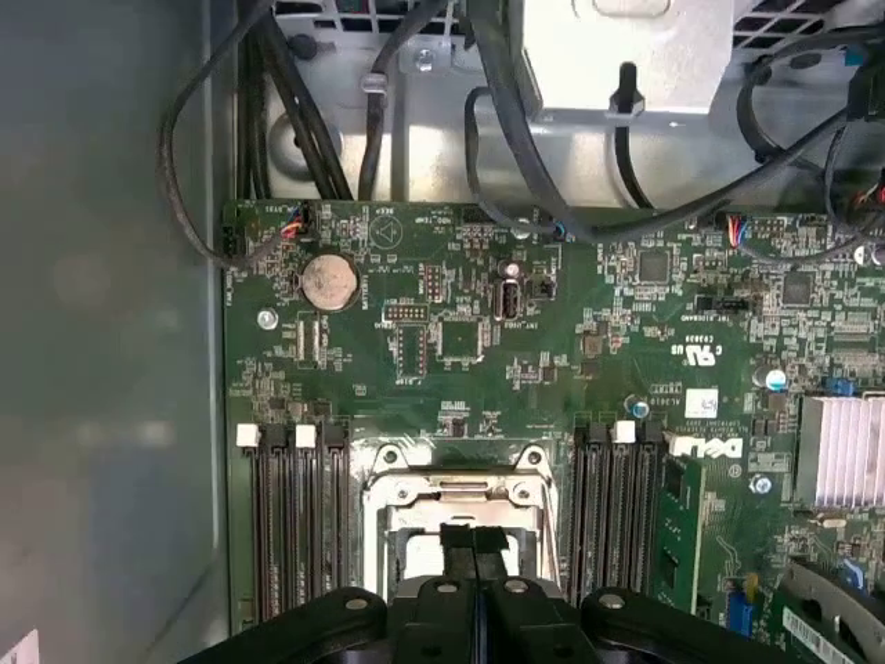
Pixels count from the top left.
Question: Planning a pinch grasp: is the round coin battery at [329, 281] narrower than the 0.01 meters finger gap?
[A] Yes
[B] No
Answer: B

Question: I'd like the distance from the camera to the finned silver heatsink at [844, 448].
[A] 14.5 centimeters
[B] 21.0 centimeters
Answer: B

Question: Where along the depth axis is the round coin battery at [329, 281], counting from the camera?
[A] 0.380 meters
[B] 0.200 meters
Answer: B

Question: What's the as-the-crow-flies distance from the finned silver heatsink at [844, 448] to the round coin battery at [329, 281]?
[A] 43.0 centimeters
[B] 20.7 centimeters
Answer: B

